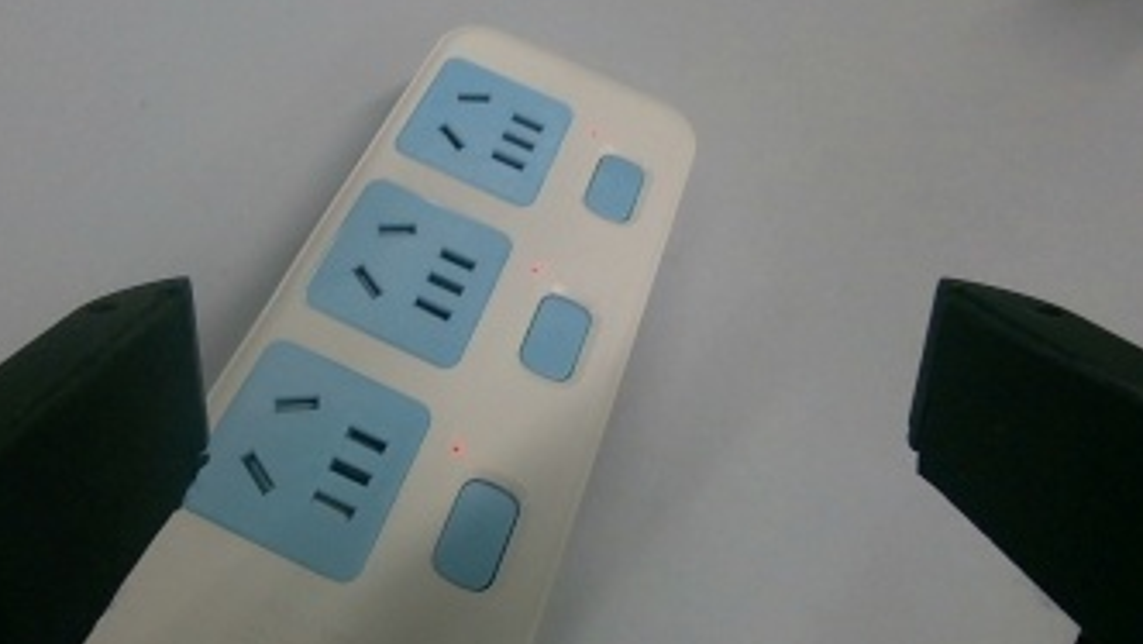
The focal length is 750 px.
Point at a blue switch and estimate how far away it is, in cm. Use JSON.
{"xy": [480, 521], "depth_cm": 13.5}
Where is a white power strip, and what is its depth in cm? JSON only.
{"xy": [359, 549], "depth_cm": 12.9}
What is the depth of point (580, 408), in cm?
14.9
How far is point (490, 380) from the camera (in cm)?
14.9
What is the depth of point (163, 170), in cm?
19.0
